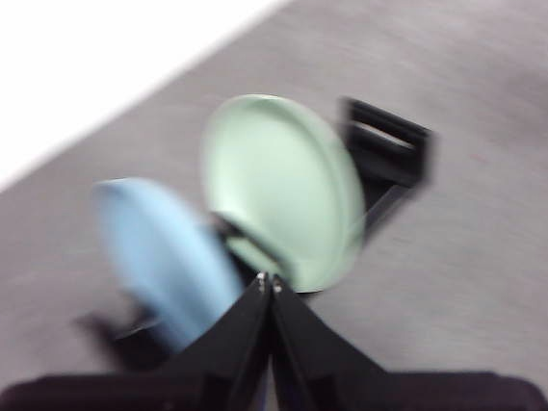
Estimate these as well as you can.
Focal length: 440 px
**For point (268, 208) and point (469, 348), whose distance to the camera is larger?**
Point (268, 208)

**From where this photo was taken, how far away is the blue plate at (161, 259)?**
43cm

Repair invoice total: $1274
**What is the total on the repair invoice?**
The repair invoice total is $1274.

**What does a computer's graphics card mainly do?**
It processes and produces the images shown on the screen.

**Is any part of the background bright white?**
Yes, the upper left.

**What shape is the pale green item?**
It is round and flat, like a disc.

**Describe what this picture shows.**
A light blue plate and a pale green plate stand in a black rack on a gray surface, with a dark gripper at the bottom edge.

